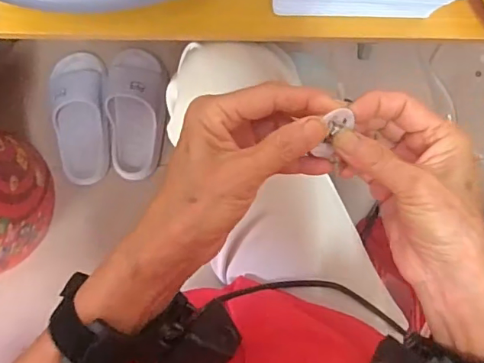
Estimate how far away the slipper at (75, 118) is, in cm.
83.2
